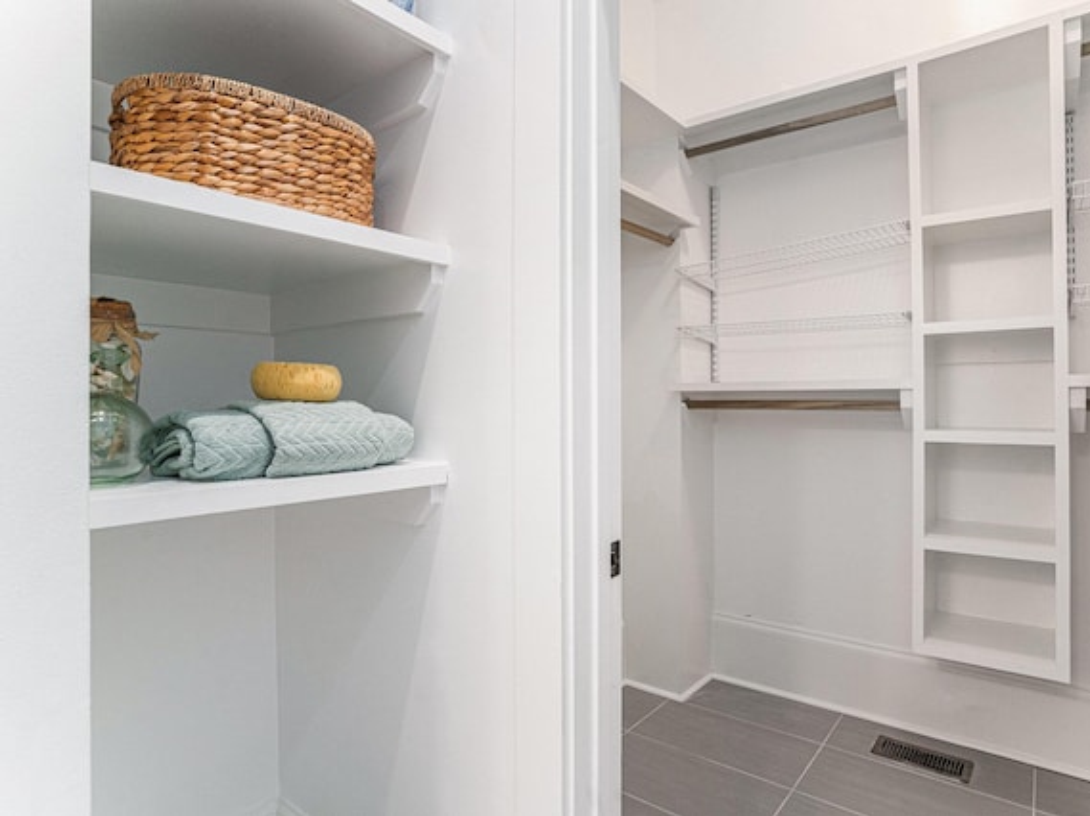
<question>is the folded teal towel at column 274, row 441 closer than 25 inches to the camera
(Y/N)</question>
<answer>N</answer>
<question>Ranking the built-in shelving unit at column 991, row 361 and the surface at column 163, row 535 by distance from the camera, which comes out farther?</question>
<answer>the built-in shelving unit at column 991, row 361</answer>
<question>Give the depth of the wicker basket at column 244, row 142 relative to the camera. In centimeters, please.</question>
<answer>101.2 centimeters</answer>
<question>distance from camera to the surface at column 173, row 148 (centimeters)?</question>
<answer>97.4 centimeters</answer>
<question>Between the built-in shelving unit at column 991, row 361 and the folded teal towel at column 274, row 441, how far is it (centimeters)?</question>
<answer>176.3 centimeters</answer>
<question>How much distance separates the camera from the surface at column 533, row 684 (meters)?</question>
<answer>1.098 meters</answer>
